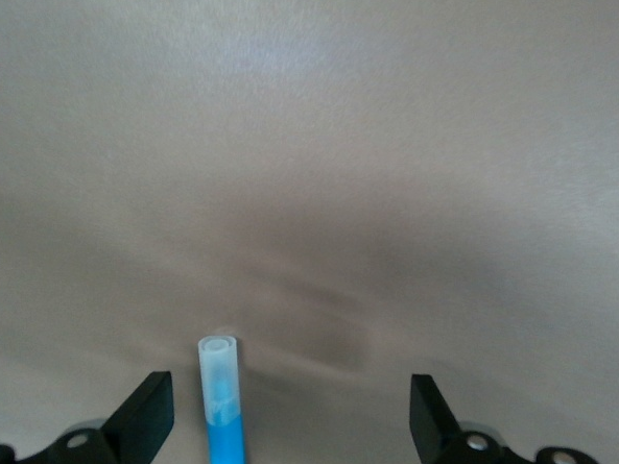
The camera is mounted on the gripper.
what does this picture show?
a blue marker with a translucent end sits on a plain greyish surface, between two black gripper fingers.
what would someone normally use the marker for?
it's normally used for writing or drawing.
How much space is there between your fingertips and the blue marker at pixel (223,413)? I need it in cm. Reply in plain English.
Distance from the claw tips to the blue marker at pixel (223,413) is estimated at 3.7cm.
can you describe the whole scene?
a plain, slightly shiny grey-beige surface fills most of the view, with soft shadows across the middle. at the bottom there's a blue marker with a pale see-through end, and a black gripper finger pokes in on either side of it. nothing else is on the surface.
